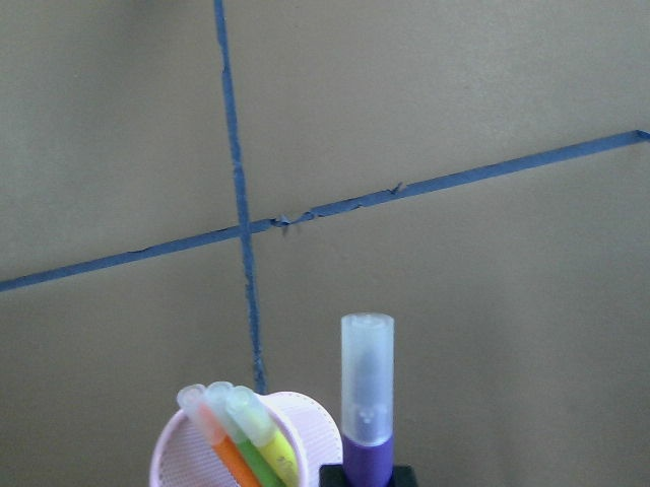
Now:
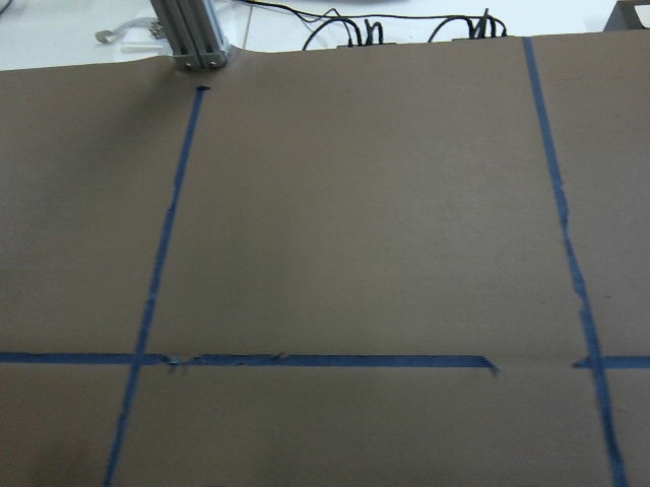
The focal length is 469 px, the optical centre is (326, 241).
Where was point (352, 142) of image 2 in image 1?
out of view
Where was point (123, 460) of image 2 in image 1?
[264, 327]
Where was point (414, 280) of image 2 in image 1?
[533, 68]
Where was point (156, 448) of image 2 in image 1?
[295, 309]
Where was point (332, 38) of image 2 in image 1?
out of view
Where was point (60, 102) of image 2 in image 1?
out of view
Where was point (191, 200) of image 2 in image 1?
[246, 53]
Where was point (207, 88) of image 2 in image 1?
out of view
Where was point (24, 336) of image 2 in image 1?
[121, 237]
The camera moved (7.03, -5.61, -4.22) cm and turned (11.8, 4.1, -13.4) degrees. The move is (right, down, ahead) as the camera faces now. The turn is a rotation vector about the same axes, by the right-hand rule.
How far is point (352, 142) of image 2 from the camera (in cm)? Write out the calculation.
Same point in image 1: out of view, so can't triangulate
Depth: about 52.5 cm
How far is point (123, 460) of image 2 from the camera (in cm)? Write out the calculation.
Same point in image 1: (264, 327)
Lens distortion: small
With the camera's turn undone = (264, 327) rotated by (-11.8, -4.1, 13.4) degrees = (193, 411)
Parallax in x = 193 - 123 = 70 px
Pixels from centre = 193 - 326 = -133 px
Depth = (focal length * move right - pixels from centre * move ahead) / parallax = (469 * 7.03 - (-133) * (-4.22)) / 70 = (3297.07 - 561.26) / 70 = 2735.81 / 70 = 39.1 cm
